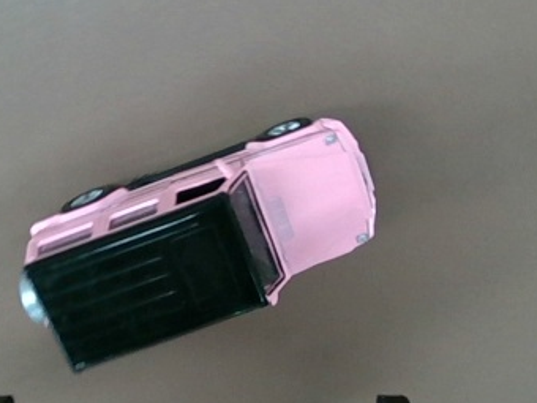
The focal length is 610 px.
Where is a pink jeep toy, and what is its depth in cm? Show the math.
Position in the image: (158, 256)
Edges: (23, 302), (370, 181)
Apparent size = √((370 - 23)² + (302 - 181)²) = 367 px
Actual size ≈ 12.7 cm
Distance = focal length · actual size / apparent size = 610 · 12.7 / 367 = 21.1 cm
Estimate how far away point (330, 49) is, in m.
0.233
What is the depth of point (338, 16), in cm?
22.9
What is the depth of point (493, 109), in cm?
24.2
